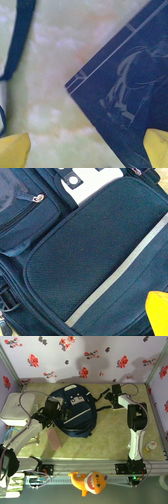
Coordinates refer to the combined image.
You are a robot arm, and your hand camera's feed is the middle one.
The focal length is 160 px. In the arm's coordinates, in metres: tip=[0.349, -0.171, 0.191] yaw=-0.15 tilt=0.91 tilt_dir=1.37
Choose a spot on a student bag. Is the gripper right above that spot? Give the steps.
Student bag: at (97, 248)
Spot straight below the gripper: (61, 297)
Error right in the image ≈ 0.048 m
Error up in the image ≈ 0.064 m
Image right, in the arm's axes = (cos(yaw), sin(yaw)) = (cos(-0.15), sin(-0.15)) = (0.989, -0.149)
Image up, in the arm's axes = (-sin(yaw), cos(yaw)) = (0.149, 0.989)
Move = error right × image right + error up × image up = 0.048 × (0.989, -0.149) + 0.064 × (0.149, 0.989) = (0.057, 0.056) m
New position = tip + move = (0.349, -0.171) + (0.057, 0.056) = (0.406, -0.115) m
Distance to move = √(0.057² + 0.056²) = 0.080 m
Lined up (within 0.02 m)? 0.080 ≥ 0.02, so no
